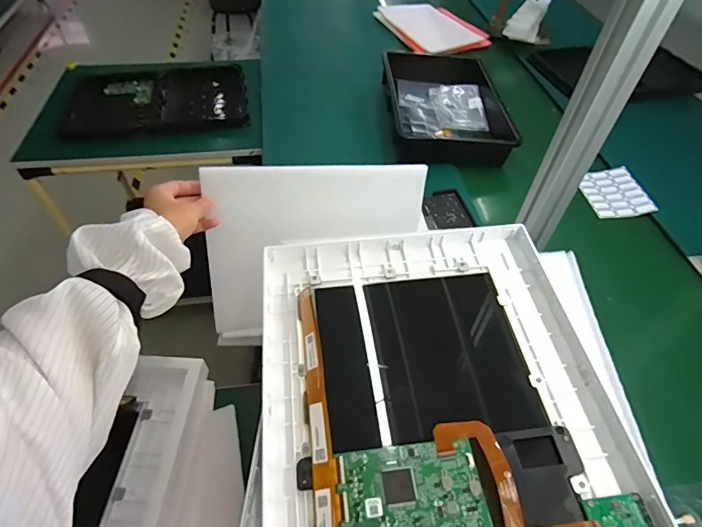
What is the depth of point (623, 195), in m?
0.990
